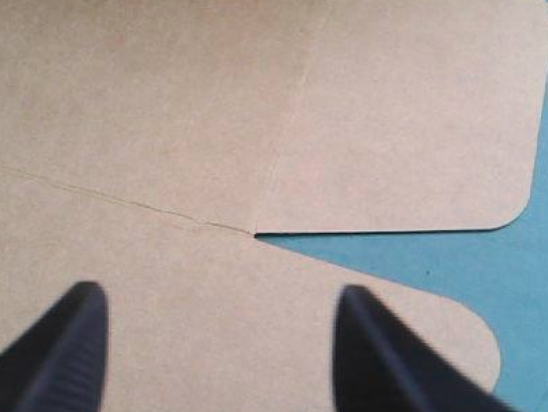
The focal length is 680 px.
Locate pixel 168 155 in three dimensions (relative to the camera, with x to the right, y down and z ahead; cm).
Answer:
(-4.5, -2.2, 28.7)

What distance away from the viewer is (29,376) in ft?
0.28

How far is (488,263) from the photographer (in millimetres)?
268

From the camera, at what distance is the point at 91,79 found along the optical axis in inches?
11.89

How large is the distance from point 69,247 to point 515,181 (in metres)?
0.18

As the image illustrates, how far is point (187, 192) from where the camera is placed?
0.28 m

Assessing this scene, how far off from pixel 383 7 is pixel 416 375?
0.830 feet

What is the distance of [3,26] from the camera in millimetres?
315

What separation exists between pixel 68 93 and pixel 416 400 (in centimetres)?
25.1

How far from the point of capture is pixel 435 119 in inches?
11.52

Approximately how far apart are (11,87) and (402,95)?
176 mm

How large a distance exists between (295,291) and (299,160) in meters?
0.06

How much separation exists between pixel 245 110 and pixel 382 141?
0.194 ft

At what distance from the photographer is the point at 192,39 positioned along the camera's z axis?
0.31 m

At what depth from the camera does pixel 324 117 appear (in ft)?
0.96

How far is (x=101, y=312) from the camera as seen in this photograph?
0.382 ft

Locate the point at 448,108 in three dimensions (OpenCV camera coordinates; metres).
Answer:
(0.073, -0.042, 0.295)

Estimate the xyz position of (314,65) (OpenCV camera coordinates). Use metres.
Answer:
(0.018, -0.063, 0.304)
